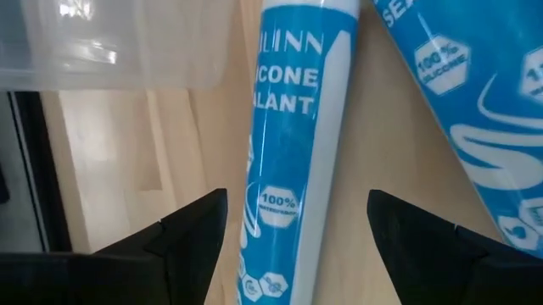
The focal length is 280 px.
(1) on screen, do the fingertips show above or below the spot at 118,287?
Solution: above
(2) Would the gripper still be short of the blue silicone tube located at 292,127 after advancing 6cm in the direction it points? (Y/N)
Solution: N
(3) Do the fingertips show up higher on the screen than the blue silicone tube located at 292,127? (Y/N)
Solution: N
